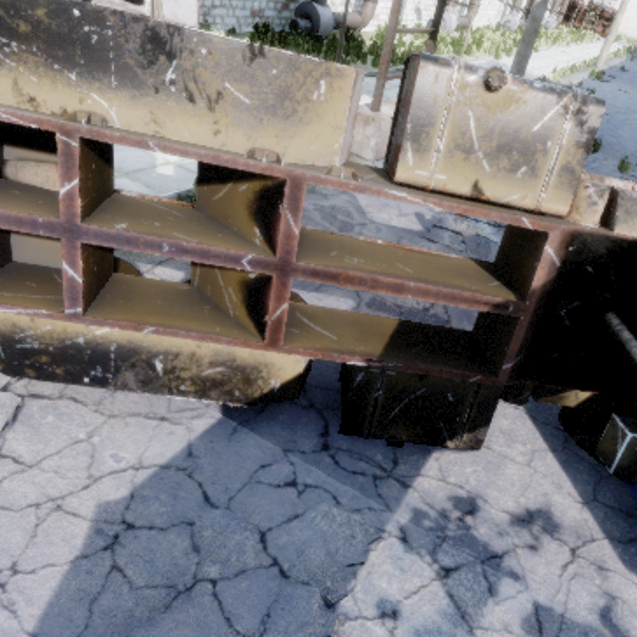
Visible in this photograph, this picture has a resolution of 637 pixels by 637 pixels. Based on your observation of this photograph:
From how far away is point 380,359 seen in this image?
4.53 m

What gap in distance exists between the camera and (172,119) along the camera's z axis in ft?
13.3

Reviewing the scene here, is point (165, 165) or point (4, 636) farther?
point (165, 165)

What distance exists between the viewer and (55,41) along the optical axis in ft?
12.7

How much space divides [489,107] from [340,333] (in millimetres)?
2112

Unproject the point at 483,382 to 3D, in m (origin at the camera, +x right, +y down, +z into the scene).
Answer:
(1.42, 0.55, 4.59)

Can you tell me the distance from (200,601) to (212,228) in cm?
271

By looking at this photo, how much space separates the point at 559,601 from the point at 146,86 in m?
4.70

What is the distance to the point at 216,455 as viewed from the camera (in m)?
4.68

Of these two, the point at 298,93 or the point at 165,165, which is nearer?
the point at 298,93

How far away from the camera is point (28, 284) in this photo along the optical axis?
4745mm

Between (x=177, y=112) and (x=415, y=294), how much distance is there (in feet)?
6.81

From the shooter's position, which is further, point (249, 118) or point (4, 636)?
point (249, 118)

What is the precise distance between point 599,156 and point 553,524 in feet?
48.0

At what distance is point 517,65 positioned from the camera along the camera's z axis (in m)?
18.7

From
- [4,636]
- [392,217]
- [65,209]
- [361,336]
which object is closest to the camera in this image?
[4,636]

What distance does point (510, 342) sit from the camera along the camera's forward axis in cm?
445

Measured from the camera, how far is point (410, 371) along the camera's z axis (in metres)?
4.55

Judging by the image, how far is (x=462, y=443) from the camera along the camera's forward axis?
5.08 m

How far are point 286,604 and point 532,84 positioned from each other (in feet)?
12.9

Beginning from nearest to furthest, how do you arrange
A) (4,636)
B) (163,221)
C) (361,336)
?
(4,636), (163,221), (361,336)

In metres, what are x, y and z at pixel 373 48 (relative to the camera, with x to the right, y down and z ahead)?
(2.21, -9.96, 21.58)

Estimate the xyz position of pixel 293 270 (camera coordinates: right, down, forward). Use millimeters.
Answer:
(-160, -340, 4222)
